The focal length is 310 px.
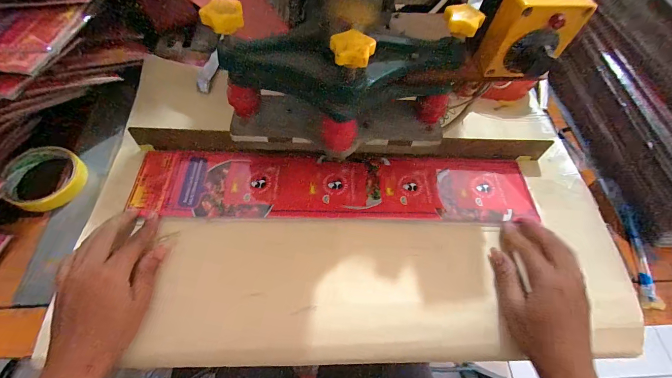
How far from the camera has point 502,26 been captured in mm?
292

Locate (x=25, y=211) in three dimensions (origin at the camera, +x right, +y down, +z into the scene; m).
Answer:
(-0.380, 0.027, 0.373)

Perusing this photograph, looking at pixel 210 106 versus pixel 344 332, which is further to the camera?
pixel 210 106

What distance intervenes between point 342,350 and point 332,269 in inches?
3.47

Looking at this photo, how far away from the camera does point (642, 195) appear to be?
1.361ft

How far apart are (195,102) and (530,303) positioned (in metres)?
0.540

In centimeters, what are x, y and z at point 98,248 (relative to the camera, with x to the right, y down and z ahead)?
(-25.4, 6.4, 32.6)

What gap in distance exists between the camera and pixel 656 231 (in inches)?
15.38

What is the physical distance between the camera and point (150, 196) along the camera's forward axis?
0.408m

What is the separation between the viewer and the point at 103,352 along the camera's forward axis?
29.9 centimetres

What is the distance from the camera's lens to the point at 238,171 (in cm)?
43.4

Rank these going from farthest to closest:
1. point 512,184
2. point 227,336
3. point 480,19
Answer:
point 512,184 → point 227,336 → point 480,19

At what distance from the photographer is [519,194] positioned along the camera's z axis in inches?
17.15

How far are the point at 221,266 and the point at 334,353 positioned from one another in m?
0.163

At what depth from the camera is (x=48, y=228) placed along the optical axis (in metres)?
0.386

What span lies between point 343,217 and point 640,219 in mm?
399

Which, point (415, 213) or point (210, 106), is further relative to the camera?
point (210, 106)

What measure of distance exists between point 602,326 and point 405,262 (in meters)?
0.261

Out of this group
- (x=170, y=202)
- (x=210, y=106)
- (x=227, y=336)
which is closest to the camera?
(x=227, y=336)

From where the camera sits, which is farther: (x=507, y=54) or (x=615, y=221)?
(x=615, y=221)

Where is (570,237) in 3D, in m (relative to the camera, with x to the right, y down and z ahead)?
(0.336, 0.069, 0.437)

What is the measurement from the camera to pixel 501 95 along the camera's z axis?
0.530m

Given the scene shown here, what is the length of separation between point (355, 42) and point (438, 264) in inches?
10.76
